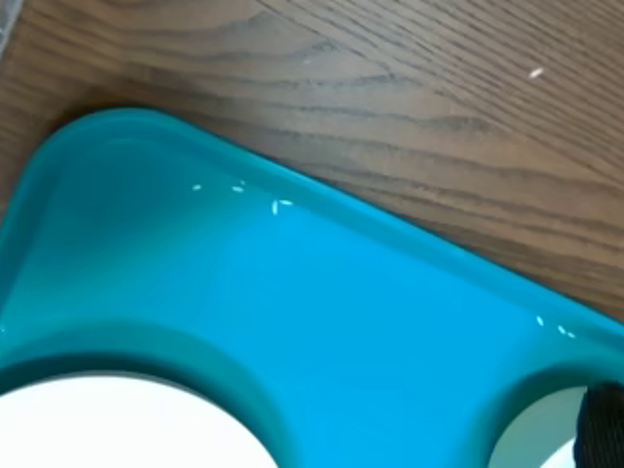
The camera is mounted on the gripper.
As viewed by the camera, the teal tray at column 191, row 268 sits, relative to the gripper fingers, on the left.
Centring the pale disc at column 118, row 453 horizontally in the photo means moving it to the right.
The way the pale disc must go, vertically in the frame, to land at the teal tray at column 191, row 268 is up.
